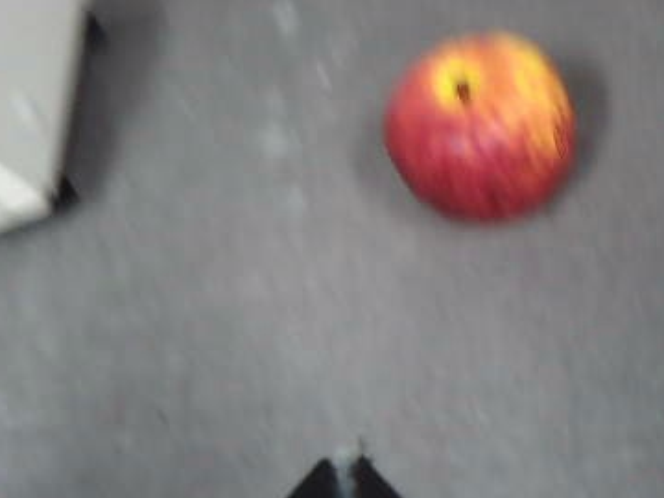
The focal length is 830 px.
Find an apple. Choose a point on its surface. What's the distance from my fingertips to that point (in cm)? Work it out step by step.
Where the fingertips would meet: at (345, 478), depth ≈ 13.4 cm
Apple: at (482, 113), depth ≈ 32.5 cm
Forward = object depth - fingertip depth = 32.5 - 13.4 = 19.1 cm
Right of the fingertips ≈ 5.3 cm
Down from the fingertips ≈ -10.6 cm
Total distance = √(forward² + right² + down²) = √(19.1² + 5.3² + (-10.6)²) = 22.5 cm
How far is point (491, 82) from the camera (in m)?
0.327
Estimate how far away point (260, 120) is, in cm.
45.7
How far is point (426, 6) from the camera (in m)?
0.441
